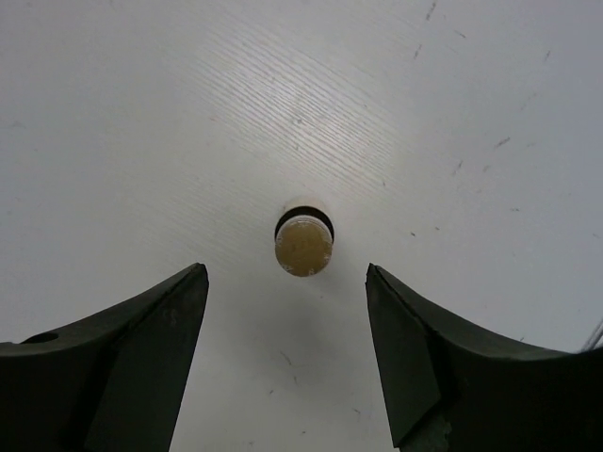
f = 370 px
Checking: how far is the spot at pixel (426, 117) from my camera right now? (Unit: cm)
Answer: roughly 31.6cm
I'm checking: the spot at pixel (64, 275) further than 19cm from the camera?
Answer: yes
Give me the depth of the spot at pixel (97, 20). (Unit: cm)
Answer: roughly 31.1cm
